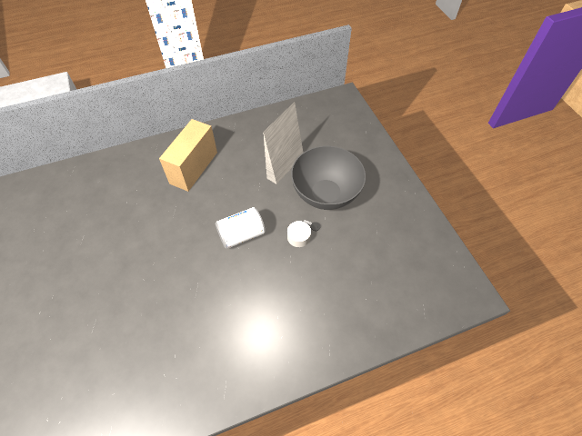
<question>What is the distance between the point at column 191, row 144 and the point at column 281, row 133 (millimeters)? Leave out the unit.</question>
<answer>243</answer>
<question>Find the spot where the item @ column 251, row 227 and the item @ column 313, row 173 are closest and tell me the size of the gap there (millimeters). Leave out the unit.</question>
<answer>114</answer>
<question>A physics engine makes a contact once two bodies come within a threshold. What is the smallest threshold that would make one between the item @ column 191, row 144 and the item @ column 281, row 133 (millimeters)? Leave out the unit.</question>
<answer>179</answer>
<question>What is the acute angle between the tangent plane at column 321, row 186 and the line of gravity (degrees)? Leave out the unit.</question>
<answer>90</answer>
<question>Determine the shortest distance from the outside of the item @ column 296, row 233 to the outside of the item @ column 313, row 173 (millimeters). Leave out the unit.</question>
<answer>48</answer>
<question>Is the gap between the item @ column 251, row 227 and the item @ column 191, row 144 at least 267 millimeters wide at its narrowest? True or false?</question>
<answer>false</answer>
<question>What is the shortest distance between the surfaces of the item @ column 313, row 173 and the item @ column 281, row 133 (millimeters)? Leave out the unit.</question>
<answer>44</answer>
